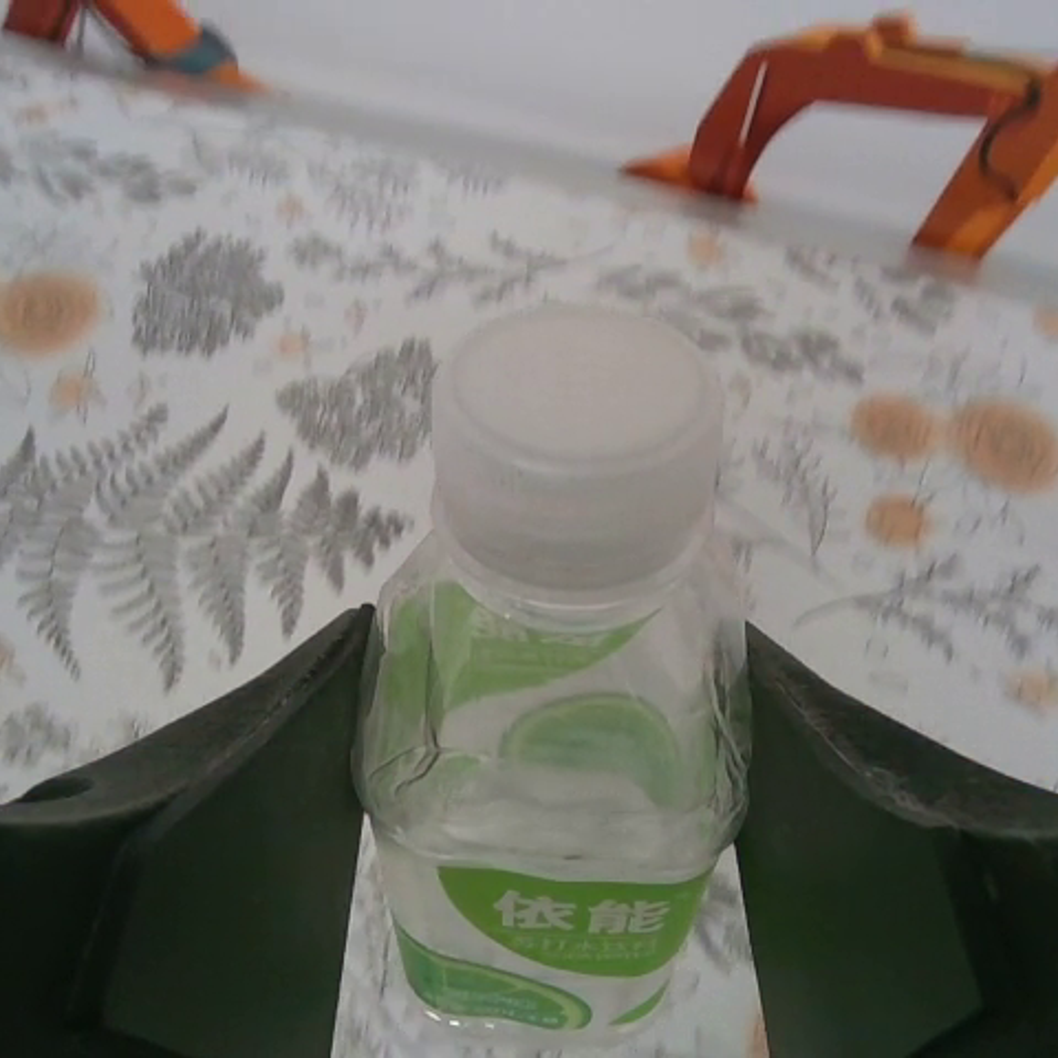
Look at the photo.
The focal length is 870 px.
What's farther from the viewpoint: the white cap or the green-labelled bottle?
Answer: the green-labelled bottle
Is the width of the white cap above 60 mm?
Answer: no
